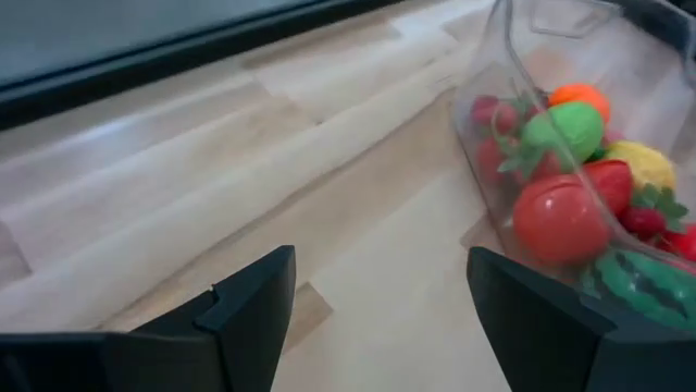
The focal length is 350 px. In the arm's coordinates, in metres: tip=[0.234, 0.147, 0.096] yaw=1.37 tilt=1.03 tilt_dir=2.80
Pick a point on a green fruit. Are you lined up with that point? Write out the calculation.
Green fruit: pixel (576, 118)
Going straight down, the gripper lands at: (329, 347)
Error right in the picture ≈ 0.171 m
Error up in the picture ≈ 0.156 m
Picture right, in the arm's axes = (cos(yaw), sin(yaw)) = (cos(1.37), sin(1.37)) = (0.199, 0.980)
Picture up, in the arm's axes = (-sin(yaw), cos(yaw)) = (-0.980, 0.199)
Move = error right × picture right + error up × picture up = 0.171 × (0.199, 0.980) + 0.156 × (-0.980, 0.199) = (-0.119, 0.199) m
New position = tip + move = (0.234, 0.147) + (-0.119, 0.199) = (0.115, 0.346) m
Length of the move = √((-0.119)² + 0.199²) = 0.232 m
Lined up (within 0.02 m)? 0.232 ≥ 0.02, so no
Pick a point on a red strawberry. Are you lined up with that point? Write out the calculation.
Red strawberry: pixel (642, 219)
Going straight down, the gripper lands at: (329, 347)
Error right in the picture ≈ 0.196 m
Error up in the picture ≈ 0.078 m
Picture right, in the arm's axes = (cos(yaw), sin(yaw)) = (cos(1.37), sin(1.37)) = (0.199, 0.980)
Picture up, in the arm's axes = (-sin(yaw), cos(yaw)) = (-0.980, 0.199)
Move = error right × picture right + error up × picture up = 0.196 × (0.199, 0.980) + 0.078 × (-0.980, 0.199) = (-0.037, 0.208) m
New position = tip + move = (0.234, 0.147) + (-0.037, 0.208) = (0.197, 0.355) m
Length of the move = √((-0.037)² + 0.208²) = 0.211 m
Lined up (within 0.02 m)? 0.211 ≥ 0.02, so no
